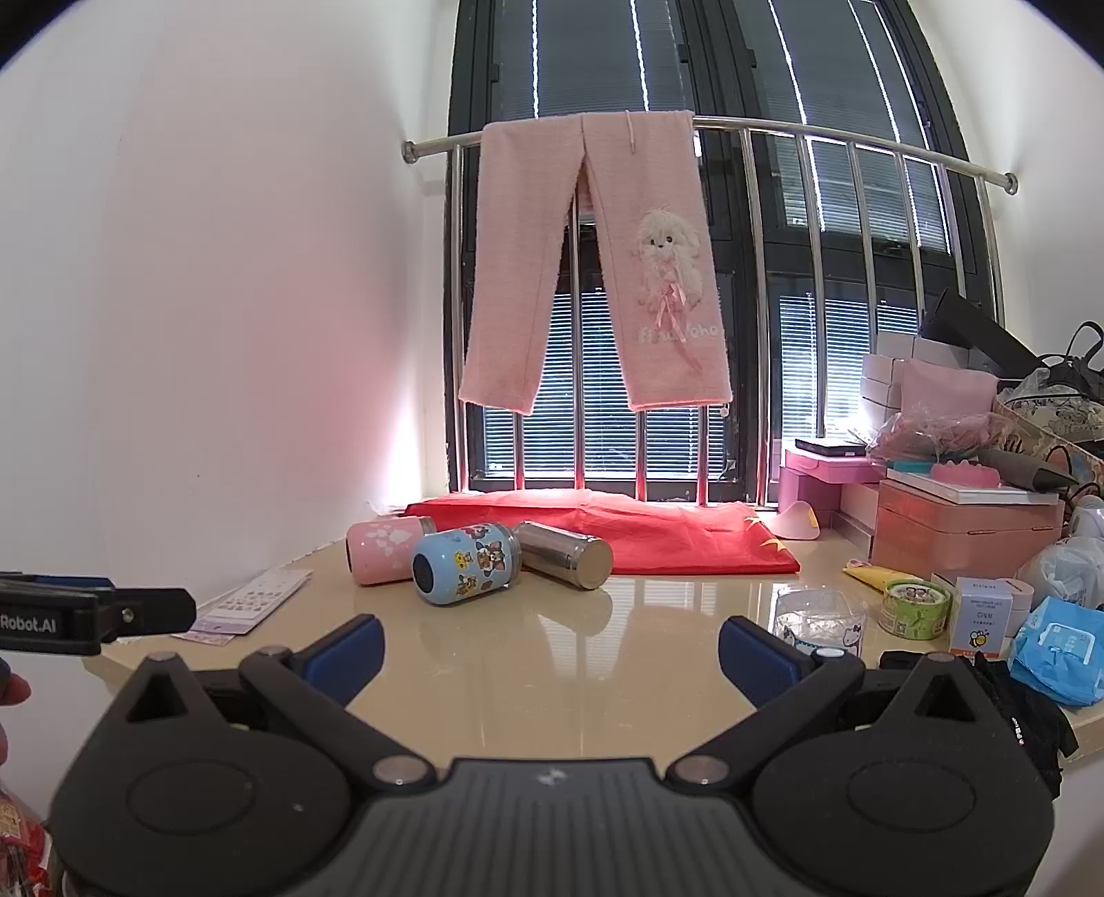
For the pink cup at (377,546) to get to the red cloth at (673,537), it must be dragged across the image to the right.
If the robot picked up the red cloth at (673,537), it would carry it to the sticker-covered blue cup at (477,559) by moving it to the left in the frame.
